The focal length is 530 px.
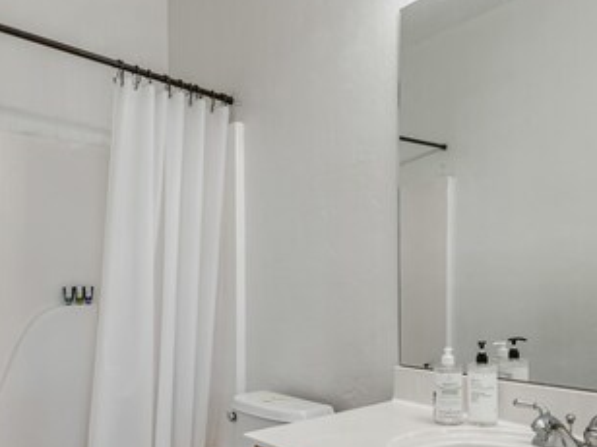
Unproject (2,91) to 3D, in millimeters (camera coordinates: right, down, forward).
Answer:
(-1199, -519, 2331)

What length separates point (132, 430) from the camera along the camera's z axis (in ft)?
6.12

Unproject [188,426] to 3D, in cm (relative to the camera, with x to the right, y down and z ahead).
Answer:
(-42, 79, 199)

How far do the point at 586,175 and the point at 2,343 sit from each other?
7.17 feet

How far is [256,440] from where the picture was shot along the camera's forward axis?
110cm

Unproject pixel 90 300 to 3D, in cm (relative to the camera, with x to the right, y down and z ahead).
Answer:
(-92, 36, 240)

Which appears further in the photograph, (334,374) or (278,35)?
(278,35)

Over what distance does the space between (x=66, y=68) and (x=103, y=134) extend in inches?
11.9

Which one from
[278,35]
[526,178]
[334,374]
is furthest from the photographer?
[278,35]

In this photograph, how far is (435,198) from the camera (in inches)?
57.4

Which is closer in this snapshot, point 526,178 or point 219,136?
point 526,178

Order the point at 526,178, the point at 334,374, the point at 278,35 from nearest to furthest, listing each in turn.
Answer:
the point at 526,178 → the point at 334,374 → the point at 278,35

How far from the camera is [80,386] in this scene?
2319 mm

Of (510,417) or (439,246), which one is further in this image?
(439,246)

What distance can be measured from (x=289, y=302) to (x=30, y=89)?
1463 mm

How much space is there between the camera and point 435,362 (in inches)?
53.9

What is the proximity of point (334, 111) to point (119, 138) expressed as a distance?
0.77 meters

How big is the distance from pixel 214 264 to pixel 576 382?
1.39 meters

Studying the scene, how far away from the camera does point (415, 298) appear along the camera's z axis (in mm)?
1452

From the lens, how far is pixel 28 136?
2.35 m

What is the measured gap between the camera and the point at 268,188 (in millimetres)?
2048

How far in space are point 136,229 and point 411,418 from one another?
1204 mm

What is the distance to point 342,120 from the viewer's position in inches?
68.7
